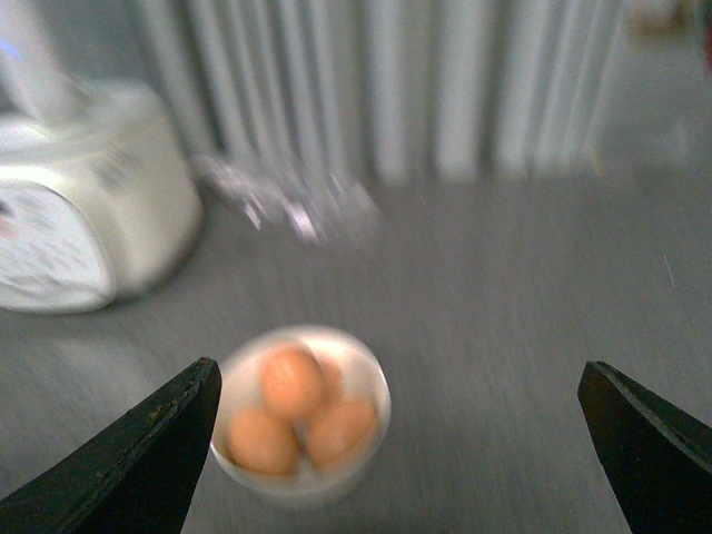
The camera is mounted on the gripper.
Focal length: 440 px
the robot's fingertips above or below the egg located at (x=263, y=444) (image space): above
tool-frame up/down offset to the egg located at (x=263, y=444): 15.5 centimetres down
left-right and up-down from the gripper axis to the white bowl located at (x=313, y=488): 3.3 centimetres left, 16.2 centimetres down
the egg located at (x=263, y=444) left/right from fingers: 6.5 centimetres left
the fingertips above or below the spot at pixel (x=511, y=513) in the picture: above
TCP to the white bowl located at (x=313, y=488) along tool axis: 7.9 centimetres
